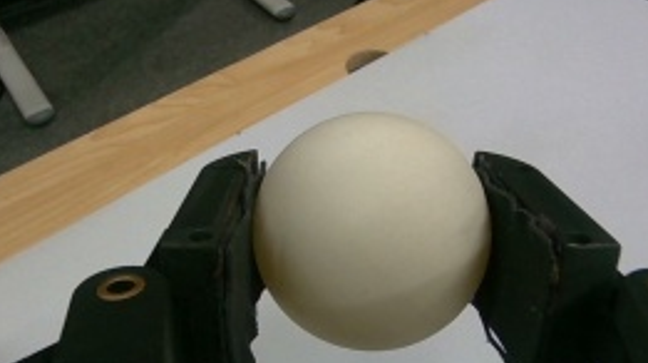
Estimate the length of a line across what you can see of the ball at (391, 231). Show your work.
Real size ≈ 4.0 cm
Edge pixels: (254, 231), (490, 231)
Size in pixels = 490 - 254 = 236 px
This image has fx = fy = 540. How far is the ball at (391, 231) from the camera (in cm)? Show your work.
Depth = focal length * real size / size in pixels = 540 * 4.0 / 236 = 9.2 cm
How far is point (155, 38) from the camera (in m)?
1.56
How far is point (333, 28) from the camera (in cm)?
51.8
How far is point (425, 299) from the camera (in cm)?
8.5
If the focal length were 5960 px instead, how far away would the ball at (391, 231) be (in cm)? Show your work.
Depth = focal length * real size / size in pixels = 5960 * 4.0 / 236 = 101.0 cm
